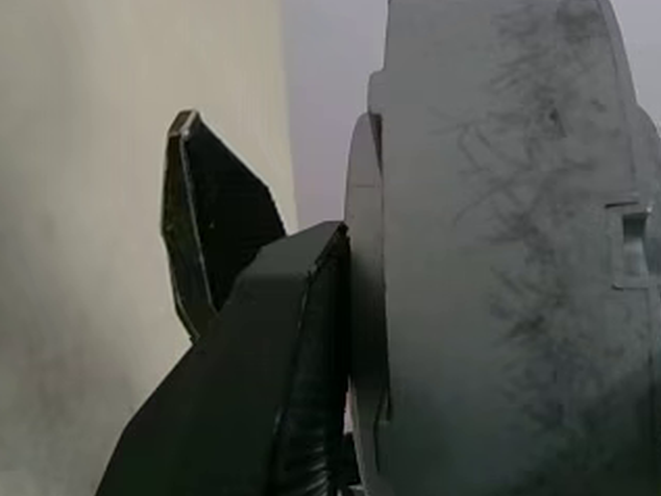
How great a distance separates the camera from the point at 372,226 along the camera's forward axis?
97 millimetres

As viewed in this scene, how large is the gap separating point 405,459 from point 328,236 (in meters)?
0.028

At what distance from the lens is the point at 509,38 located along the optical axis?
0.339ft

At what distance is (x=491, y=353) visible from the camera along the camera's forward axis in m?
0.084

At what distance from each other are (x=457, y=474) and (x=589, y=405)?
0.050 ft

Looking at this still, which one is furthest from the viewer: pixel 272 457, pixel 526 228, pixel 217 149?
pixel 217 149

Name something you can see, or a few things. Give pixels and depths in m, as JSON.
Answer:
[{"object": "housing", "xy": [518, 299], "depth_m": 0.085}]

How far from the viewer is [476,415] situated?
8.4 centimetres

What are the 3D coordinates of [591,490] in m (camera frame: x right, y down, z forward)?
(0.026, 0.024, 0.082)

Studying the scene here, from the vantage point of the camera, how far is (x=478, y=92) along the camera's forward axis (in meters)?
0.098

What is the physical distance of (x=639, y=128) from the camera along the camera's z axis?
93mm

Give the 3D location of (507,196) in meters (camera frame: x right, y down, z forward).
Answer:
(0.019, -0.006, 0.089)

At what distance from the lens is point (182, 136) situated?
0.133 metres

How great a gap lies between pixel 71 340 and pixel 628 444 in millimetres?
212

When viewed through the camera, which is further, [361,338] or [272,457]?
[361,338]

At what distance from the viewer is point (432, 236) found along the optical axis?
88 mm

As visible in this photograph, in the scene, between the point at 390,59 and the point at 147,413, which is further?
the point at 390,59

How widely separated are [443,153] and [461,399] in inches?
1.08
